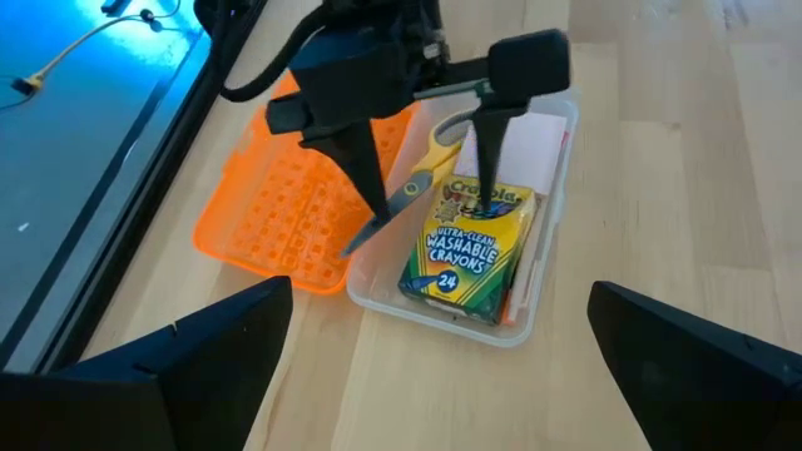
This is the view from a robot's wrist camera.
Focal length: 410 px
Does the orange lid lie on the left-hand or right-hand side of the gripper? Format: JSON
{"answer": "left"}
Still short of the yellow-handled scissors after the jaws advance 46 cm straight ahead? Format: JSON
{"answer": false}
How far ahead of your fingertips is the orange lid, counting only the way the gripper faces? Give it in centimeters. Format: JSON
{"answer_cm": 25.6}
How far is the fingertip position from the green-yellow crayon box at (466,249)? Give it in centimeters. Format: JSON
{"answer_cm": 17.9}
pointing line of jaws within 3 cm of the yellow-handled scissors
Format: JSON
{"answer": true}
